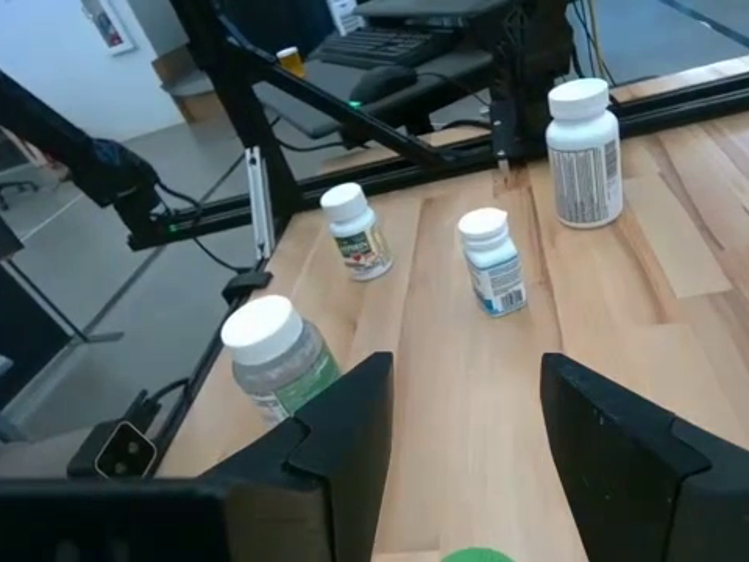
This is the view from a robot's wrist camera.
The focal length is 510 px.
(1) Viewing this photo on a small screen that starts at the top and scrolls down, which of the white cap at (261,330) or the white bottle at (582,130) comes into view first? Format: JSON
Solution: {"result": "the white bottle"}
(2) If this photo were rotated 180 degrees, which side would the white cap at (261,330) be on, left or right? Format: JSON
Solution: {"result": "right"}
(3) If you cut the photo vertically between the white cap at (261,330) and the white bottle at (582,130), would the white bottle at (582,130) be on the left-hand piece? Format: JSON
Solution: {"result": "no"}
